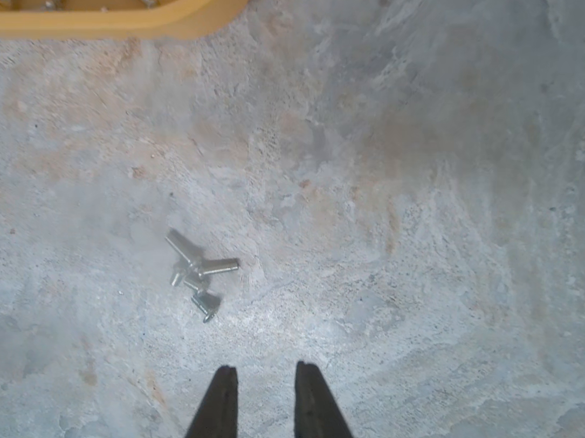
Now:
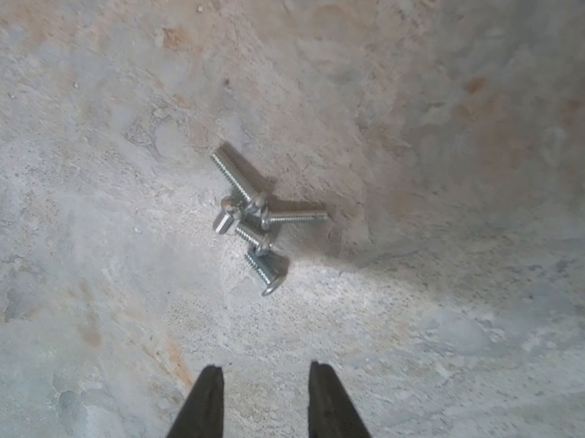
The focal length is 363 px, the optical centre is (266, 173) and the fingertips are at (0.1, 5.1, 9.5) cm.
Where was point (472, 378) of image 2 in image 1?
[342, 359]
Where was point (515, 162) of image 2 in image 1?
[333, 222]
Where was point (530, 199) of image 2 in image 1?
[346, 241]
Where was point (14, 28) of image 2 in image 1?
[39, 174]
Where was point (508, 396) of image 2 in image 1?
[364, 368]
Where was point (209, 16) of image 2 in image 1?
[158, 159]
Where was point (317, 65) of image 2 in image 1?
[221, 180]
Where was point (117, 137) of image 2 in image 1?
[106, 233]
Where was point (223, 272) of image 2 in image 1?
[179, 313]
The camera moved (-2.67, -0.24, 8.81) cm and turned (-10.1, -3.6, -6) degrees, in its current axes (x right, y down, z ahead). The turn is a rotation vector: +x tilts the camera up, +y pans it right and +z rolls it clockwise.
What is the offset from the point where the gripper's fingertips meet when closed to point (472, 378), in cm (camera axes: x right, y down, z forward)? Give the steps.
Same point in image 1: (342, 359)
Lens distortion: small
With the camera's turn undone = (342, 359) rotated by (10.1, 3.6, 6) degrees = (344, 294)
Disparity in x = 344 - 472 = -128 px
Pixels from centre = 344 - 266 = 78 px
Depth = (focal length * move right - pixels from centre * move ahead) / disparity = (363 * (-2.67) - 78 * 8.81) / (-128) = (-969.21 - 687.18) / (-128) = -1656.39 / (-128) = 12.9 cm
Right of the camera ≈ 7.3 cm
Down from the camera ≈ 6.7 cm
From the fingertips = (right, down, depth) - fingertips = (7.3, 6.7, 12.9) - (0.1, 5.1, 9.5) = (7.2, 1.6, 3.4) cm
Between the fingers? no
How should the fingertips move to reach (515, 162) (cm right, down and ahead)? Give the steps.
Same point in image 1: (333, 222)
Lens distortion: small
With the camera's turn undone = (333, 222) rotated by (10.1, 3.6, 6) degrees = (354, 166)
Disparity in x = 354 - 515 = -161 px
Pixels from centre = 354 - 266 = 88 px
Depth = (focal length * move right - pixels from centre * move ahead) / disparity = (363 * (-2.67) - 88 * 8.81) / (-161) = (-969.21 - 775.28) / (-161) = -1744.49 / (-161) = 10.8 cm
Right of the camera = (x - centre x) * depth / focal length = (515 - 266) * 10.8 / 363 = 7.4 cm
Down from the camera = (y - centre y) * depth / focal length = (162 - 173) * 10.8 / 363 = -0.3 cm
From the fingertips = (right, down, depth) - fingertips = (7.4, -0.3, 10.8) - (0.1, 5.1, 9.5) = (7.3, -5.4, 1.3) cm
Between the fingers? no
